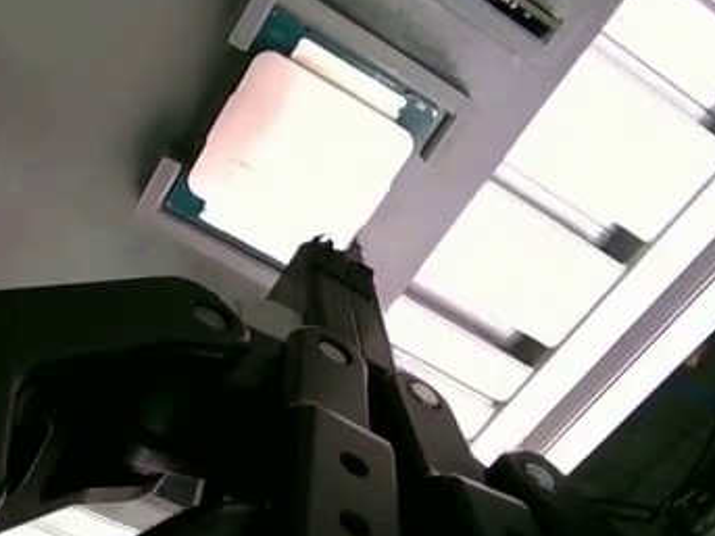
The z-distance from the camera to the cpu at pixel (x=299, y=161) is 20 cm.
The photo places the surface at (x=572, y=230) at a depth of 24 cm.
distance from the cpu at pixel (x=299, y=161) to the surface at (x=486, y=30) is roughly 5 cm
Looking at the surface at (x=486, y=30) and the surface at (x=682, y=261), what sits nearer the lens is the surface at (x=486, y=30).
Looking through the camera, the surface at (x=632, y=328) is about 25 cm away.
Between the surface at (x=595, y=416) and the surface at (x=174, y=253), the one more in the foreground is the surface at (x=174, y=253).
